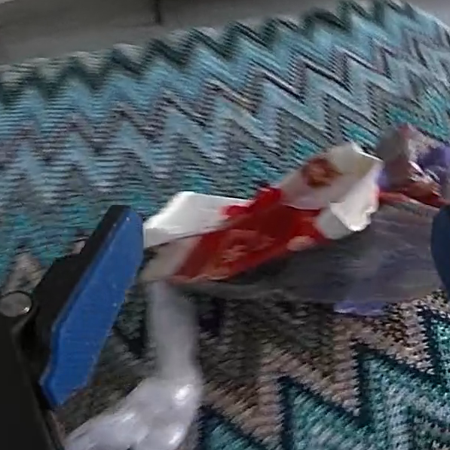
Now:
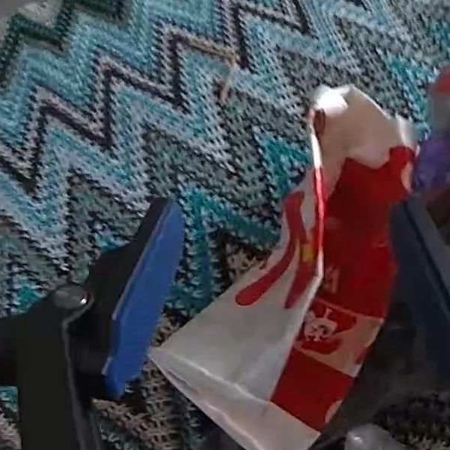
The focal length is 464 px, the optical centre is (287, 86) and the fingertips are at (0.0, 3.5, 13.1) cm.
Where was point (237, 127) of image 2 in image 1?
[234, 147]
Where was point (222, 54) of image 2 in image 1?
[240, 103]
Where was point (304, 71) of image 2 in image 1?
[291, 124]
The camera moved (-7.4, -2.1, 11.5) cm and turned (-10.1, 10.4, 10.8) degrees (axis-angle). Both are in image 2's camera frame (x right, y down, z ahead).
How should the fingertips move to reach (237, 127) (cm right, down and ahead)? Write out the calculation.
Match in image 1: (234, 147)
Lens distortion: small
Corrected for the turn = (234, 147) rotated by (10.1, -10.4, -10.8) degrees = (152, 83)
Parallax in x = 152 - 237 = -85 px
Pixels from centre = 152 - 287 = -135 px
Depth = (focal length * move right - pixels from centre * move ahead) / parallax = (464 * (-7.4) - (-135) * 11.5) / (-85) = (-3433.6 - (-1552.5)) / (-85) = -1881.1 / (-85) = 22.1 cm
Right of the camera = (x - centre x) * depth / focal length = (237 - 287) * 22.1 / 464 = -2.4 cm
Down from the camera = (y - centre y) * depth / focal length = (127 - 86) * 22.1 / 464 = 2.0 cm
From the fingertips = (right, down, depth) - fingertips = (-2.4, 2.0, 22.1) - (0.0, 3.5, 13.1) = (-2.4, -1.5, 9.0) cm
Would the fingertips close on that exact spot? no
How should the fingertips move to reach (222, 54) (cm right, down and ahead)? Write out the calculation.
Match in image 1: (240, 103)
Lens distortion: small
Corrected for the turn = (240, 103) rotated by (10.1, -10.4, -10.8) degrees = (148, 37)
Parallax in x = 148 - 222 = -74 px
Pixels from centre = 148 - 287 = -139 px
Depth = (focal length * move right - pixels from centre * move ahead) / parallax = (464 * (-7.4) - (-139) * 11.5) / (-74) = (-3433.6 - (-1598.5)) / (-74) = -1835.1 / (-74) = 24.8 cm
Right of the camera = (x - centre x) * depth / focal length = (222 - 287) * 24.8 / 464 = -3.5 cm
Down from the camera = (y - centre y) * depth / focal length = (54 - 86) * 24.8 / 464 = -1.7 cm
From the fingertips = (right, down, depth) - fingertips = (-3.5, -1.7, 24.8) - (0.0, 3.5, 13.1) = (-3.5, -5.2, 11.7) cm
Would the fingertips close on that exact spot? no
